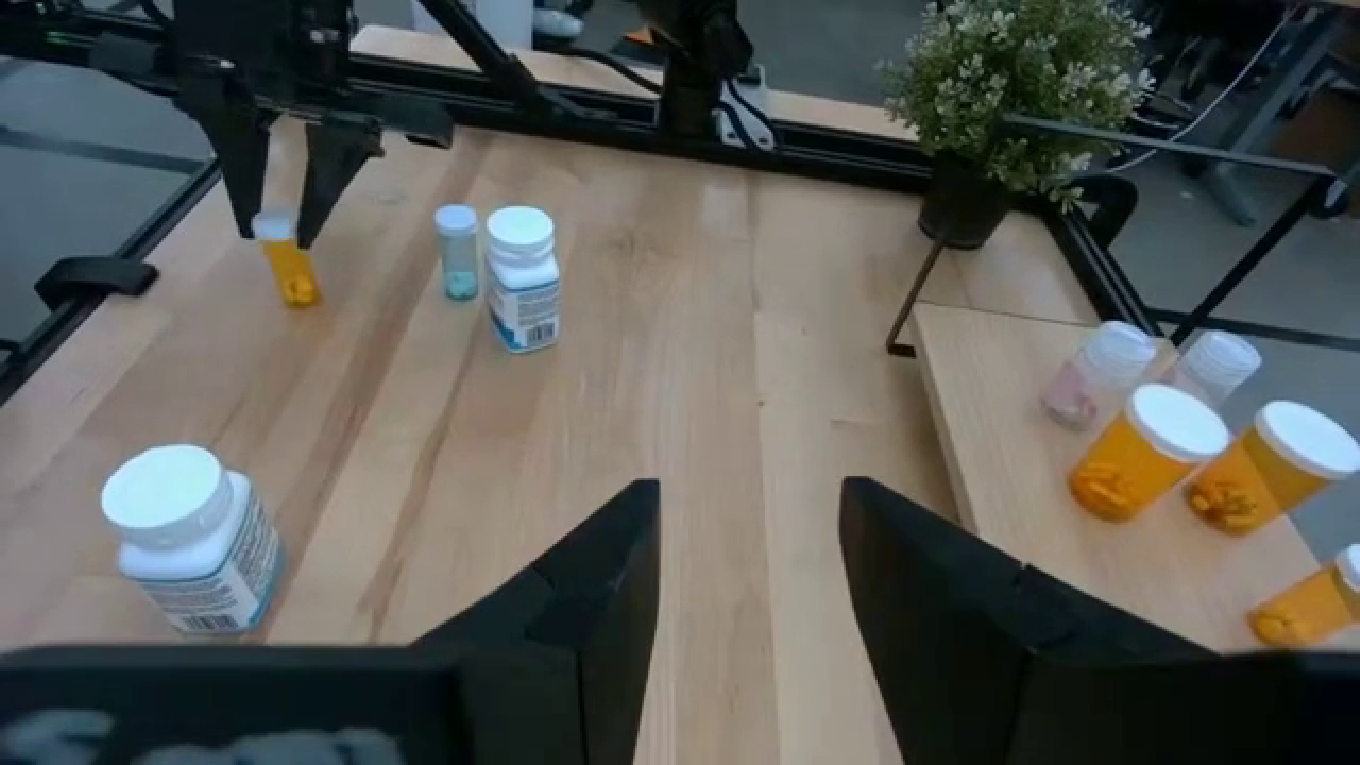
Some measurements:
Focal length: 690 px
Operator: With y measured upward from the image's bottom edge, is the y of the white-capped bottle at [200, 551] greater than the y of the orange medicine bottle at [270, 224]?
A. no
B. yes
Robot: A. no
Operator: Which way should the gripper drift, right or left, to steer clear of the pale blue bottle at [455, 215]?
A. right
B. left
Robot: A. right
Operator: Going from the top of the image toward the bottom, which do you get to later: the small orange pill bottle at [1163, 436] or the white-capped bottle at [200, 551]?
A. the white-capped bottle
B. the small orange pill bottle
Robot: A. the white-capped bottle
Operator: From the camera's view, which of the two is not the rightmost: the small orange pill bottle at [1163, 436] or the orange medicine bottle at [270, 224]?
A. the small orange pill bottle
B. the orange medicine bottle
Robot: B. the orange medicine bottle
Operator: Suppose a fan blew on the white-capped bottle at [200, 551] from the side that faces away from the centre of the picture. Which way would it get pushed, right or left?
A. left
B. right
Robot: B. right
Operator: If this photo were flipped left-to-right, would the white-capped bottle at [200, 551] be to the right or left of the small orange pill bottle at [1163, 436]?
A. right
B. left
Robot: A. right
